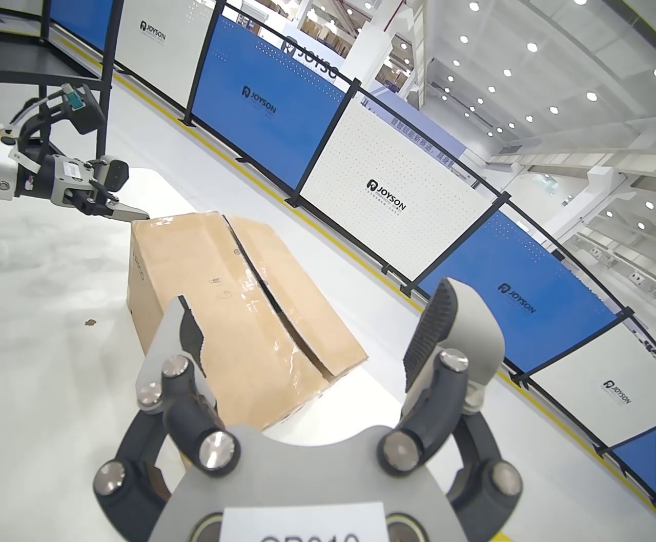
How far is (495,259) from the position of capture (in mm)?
2097

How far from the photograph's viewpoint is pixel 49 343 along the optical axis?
1.026 ft

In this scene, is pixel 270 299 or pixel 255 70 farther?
pixel 255 70

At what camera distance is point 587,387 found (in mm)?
2113

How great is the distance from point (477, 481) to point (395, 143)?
2.337 metres

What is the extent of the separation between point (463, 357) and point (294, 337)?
0.252 metres

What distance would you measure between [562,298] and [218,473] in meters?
2.800

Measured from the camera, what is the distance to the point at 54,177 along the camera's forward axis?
290 mm

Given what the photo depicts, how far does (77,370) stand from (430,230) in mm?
2343

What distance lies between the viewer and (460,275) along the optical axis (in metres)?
2.262

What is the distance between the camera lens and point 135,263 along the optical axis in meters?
0.316

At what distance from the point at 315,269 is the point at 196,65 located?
222.1 centimetres

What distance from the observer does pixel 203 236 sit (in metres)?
0.342

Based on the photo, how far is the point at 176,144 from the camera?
2044mm

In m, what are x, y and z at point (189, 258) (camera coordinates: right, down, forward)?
(-0.171, -0.011, 0.312)

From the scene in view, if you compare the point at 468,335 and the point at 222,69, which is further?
the point at 222,69

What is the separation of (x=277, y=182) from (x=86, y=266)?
7.335ft

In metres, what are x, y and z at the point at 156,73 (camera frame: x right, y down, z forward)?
(-1.647, -1.906, 2.281)

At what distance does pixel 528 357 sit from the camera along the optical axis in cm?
226.6

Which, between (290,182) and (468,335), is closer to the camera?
(468,335)

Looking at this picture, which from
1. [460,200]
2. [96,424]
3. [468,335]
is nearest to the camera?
[468,335]

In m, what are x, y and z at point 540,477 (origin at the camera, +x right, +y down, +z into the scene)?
(1.433, 1.381, 1.507)

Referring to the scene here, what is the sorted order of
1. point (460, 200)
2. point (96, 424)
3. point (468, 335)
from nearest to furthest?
point (468, 335) < point (96, 424) < point (460, 200)
